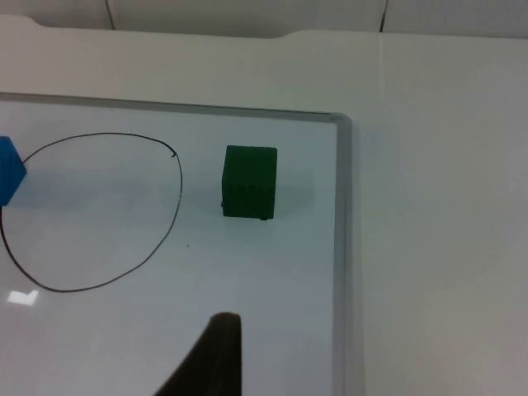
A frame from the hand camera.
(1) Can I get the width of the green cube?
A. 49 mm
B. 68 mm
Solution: A.
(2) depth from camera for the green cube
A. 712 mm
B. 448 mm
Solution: B.
